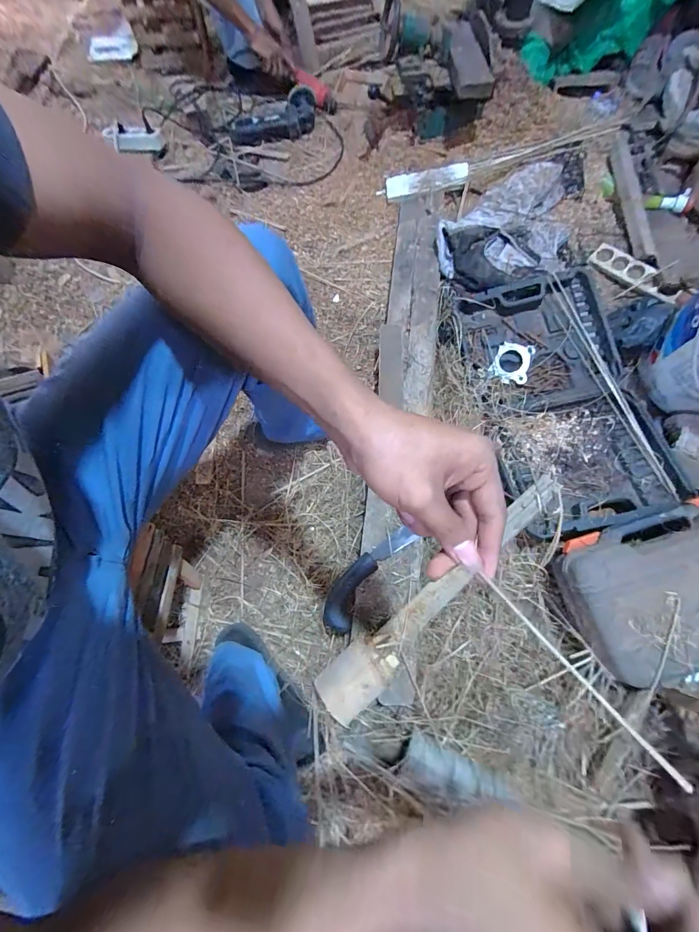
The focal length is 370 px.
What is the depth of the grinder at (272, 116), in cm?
114.9
